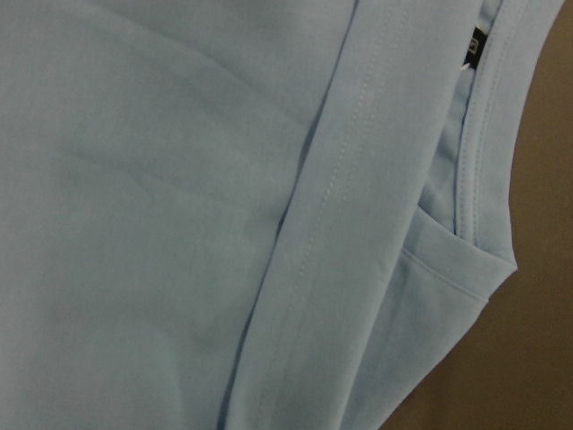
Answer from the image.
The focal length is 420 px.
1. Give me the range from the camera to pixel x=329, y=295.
about 0.16 m
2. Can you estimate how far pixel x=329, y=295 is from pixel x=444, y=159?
about 0.07 m
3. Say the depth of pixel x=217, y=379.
about 0.16 m
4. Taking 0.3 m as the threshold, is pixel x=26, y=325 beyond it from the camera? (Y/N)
N
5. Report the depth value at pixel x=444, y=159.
about 0.17 m
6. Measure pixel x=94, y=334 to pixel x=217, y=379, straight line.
about 0.05 m
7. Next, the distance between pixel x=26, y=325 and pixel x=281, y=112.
about 0.12 m
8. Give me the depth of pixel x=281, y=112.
about 0.16 m
